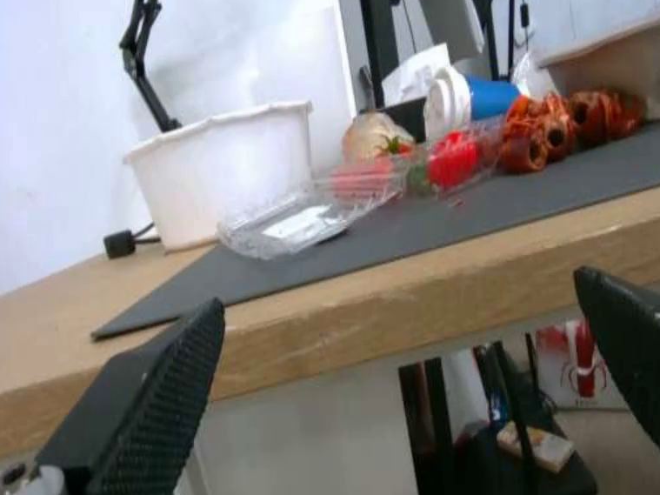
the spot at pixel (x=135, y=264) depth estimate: 47.3 cm
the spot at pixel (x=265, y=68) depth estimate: 75.7 cm
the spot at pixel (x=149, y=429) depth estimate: 8.2 cm
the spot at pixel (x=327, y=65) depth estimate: 73.6 cm
